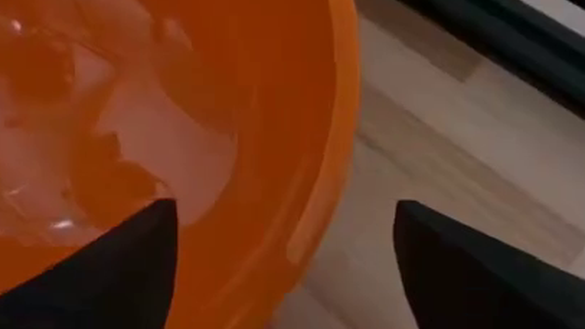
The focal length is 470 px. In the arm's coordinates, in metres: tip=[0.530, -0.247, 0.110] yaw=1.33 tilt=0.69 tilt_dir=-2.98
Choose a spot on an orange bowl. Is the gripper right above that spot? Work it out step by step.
Orange bowl: at (85, 62)
Where the gripper would land: (300, 223)
Offset right in the image ≈ -0.111 m
Offset up in the image ≈ 0.083 m
Image right, in the arm's axes = (cos(yaw), sin(yaw)) = (cos(1.33), sin(1.33)) = (0.238, 0.971)
Image up, in the arm's axes = (-sin(yaw), cos(yaw)) = (-0.971, 0.238)
Move = offset right · image right + offset up · image up = -0.111 · (0.238, 0.971) + 0.083 · (-0.971, 0.238) = (-0.107, -0.088) m
Target = tip + move = (0.530, -0.247) + (-0.107, -0.088) = (0.423, -0.335) m
Length of the move = √((-0.107)² + (-0.088)²) = 0.139 m
Lined up (within 0.02 m)? 0.139 ≥ 0.02, so no
